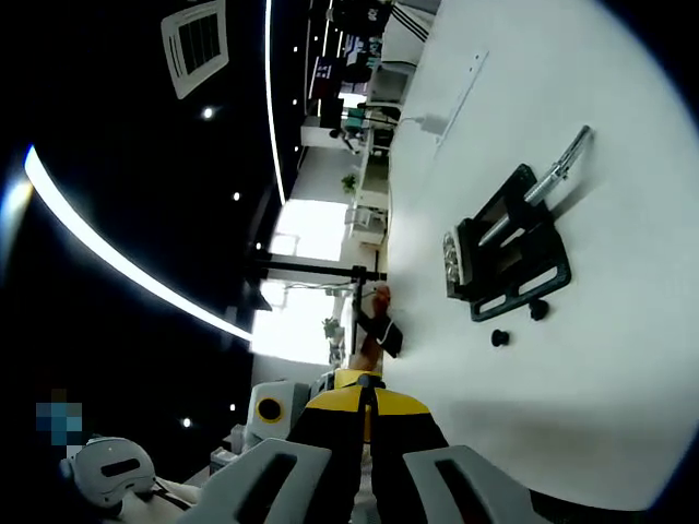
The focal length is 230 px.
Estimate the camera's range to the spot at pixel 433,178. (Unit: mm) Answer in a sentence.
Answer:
The spot at pixel 433,178 is at a depth of 469 millimetres.
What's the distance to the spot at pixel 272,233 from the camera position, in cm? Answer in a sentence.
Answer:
The z-distance from the camera to the spot at pixel 272,233 is 484.1 centimetres.
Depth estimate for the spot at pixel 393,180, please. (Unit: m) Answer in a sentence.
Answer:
The camera sees the spot at pixel 393,180 at a depth of 0.913 metres.
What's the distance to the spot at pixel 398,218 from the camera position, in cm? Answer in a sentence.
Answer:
The spot at pixel 398,218 has a depth from the camera of 77.4 centimetres.
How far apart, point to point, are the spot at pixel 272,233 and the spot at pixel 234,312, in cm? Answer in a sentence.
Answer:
The segment joining the spot at pixel 272,233 and the spot at pixel 234,312 has a length of 204.3 centimetres.
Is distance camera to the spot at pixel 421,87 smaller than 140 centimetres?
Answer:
Yes
